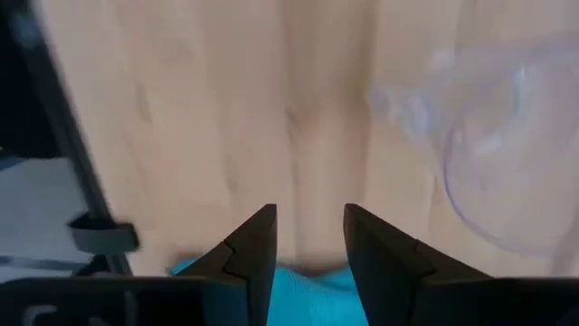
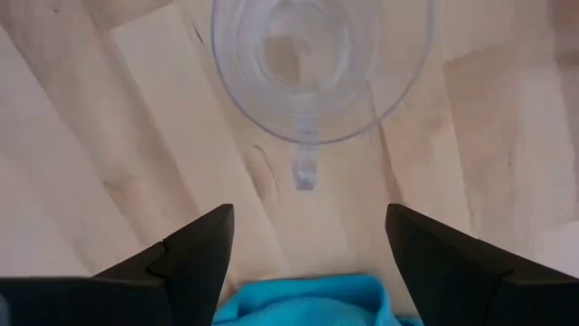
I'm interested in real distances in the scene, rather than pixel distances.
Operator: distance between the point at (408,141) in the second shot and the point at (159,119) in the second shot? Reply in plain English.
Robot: Going straight from the point at (408,141) in the second shot to the point at (159,119) in the second shot covers 6.3 in.
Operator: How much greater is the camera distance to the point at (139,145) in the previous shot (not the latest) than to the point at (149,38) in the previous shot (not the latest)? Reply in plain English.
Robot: From the camera, the point at (139,145) in the previous shot (not the latest) is more distant than the point at (149,38) in the previous shot (not the latest) by 1.2 in.
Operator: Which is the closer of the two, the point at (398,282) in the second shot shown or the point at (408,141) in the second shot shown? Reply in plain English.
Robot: Looking at the point at (398,282) in the second shot shown and the point at (408,141) in the second shot shown, what sits nearer the lens is the point at (408,141) in the second shot shown.
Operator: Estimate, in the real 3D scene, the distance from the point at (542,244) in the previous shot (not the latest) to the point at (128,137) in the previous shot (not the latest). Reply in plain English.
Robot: The point at (542,244) in the previous shot (not the latest) and the point at (128,137) in the previous shot (not the latest) are 11.2 in apart.
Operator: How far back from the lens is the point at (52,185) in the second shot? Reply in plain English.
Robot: The image puts the point at (52,185) in the second shot at a depth of 7.4 in.
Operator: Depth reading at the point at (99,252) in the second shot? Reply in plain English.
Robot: Relative to the camera, the point at (99,252) in the second shot sits at a depth of 8.0 in.
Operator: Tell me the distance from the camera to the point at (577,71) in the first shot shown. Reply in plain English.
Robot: The point at (577,71) in the first shot shown appears at a camera distance of 5.8 in.
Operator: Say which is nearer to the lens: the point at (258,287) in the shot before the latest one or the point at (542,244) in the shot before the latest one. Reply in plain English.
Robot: Of the point at (258,287) in the shot before the latest one and the point at (542,244) in the shot before the latest one, the shallower in depth is the point at (258,287) in the shot before the latest one.
